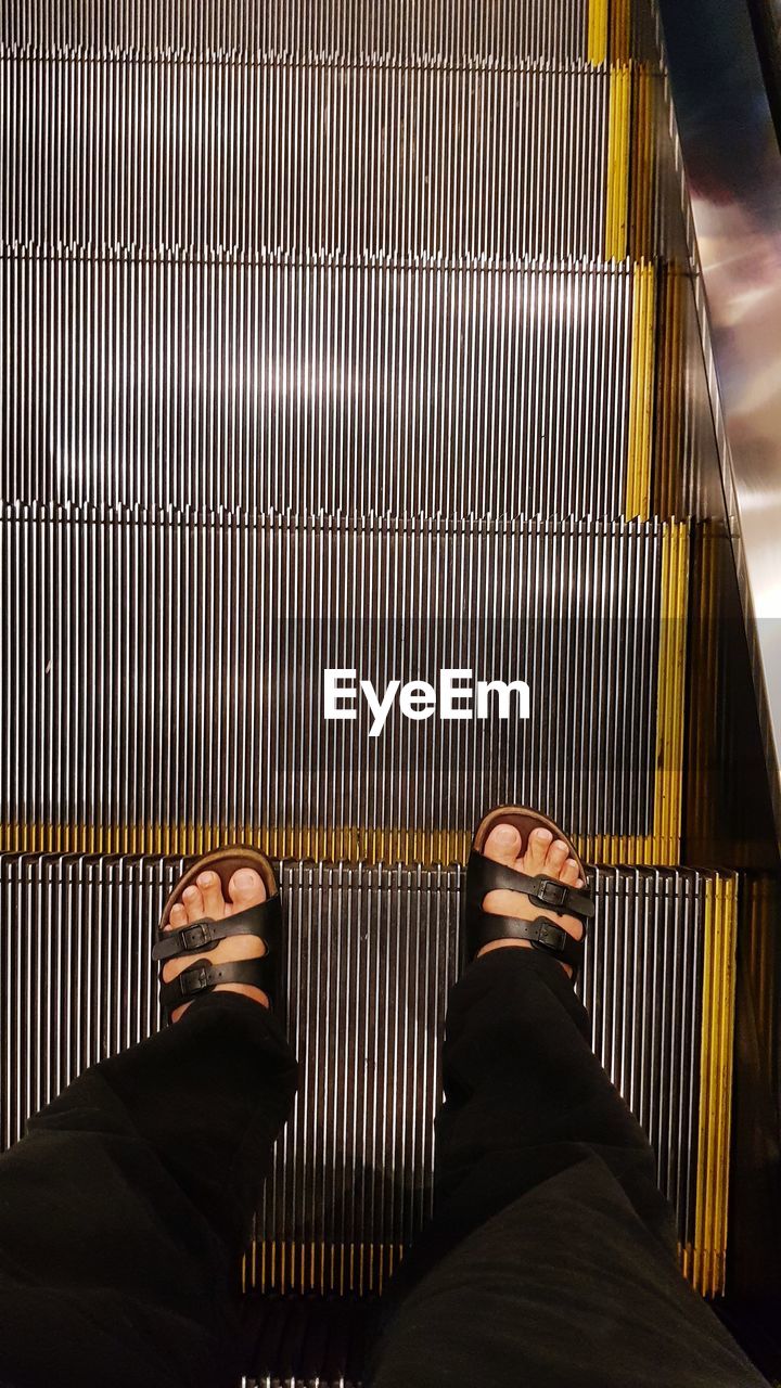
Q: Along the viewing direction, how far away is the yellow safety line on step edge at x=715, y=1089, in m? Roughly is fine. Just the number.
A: 0.85
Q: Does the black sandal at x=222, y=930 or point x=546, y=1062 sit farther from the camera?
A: black sandal at x=222, y=930
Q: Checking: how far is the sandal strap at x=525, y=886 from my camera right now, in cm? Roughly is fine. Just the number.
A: 87
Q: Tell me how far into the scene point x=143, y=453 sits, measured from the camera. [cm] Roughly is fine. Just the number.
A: 94
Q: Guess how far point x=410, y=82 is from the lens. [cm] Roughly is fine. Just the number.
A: 99
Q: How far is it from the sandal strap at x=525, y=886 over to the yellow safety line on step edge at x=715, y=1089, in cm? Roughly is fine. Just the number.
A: 24
